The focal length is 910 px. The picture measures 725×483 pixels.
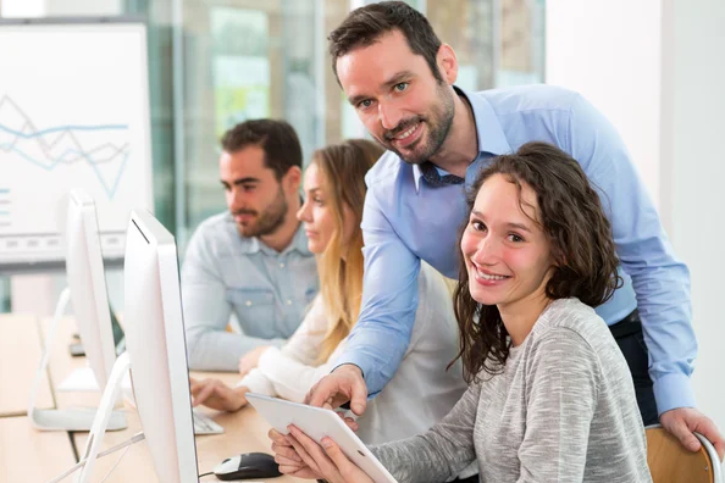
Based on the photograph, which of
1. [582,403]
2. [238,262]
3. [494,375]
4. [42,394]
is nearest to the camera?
[582,403]

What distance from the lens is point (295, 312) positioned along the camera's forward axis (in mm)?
2916

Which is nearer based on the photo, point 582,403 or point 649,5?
point 582,403

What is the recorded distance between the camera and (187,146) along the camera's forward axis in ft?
15.8

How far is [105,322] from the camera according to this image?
1.61 meters

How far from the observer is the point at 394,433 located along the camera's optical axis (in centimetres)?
187

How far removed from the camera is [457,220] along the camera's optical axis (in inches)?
76.8

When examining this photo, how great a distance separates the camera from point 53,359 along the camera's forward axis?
107 inches

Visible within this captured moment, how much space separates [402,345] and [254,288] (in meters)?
1.03

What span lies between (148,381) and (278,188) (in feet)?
6.32

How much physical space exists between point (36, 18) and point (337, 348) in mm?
1719

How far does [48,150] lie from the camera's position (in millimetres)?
3185

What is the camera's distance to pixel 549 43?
9.25 feet

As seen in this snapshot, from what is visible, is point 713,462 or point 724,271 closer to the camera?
point 713,462

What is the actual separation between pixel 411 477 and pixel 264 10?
3.71 m

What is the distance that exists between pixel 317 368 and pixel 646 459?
2.89 ft

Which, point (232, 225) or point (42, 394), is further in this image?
point (232, 225)

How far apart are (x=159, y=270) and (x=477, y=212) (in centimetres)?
71

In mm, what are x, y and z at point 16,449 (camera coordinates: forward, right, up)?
(1877, -715, -430)

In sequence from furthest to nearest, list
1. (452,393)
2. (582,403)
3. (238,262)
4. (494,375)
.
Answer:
(238,262)
(452,393)
(494,375)
(582,403)

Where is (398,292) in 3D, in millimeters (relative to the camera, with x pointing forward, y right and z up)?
(1979, 79, -110)

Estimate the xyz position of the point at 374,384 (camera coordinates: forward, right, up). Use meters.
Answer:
(1.87, 0.02, -0.30)

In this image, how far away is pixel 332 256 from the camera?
7.81 feet
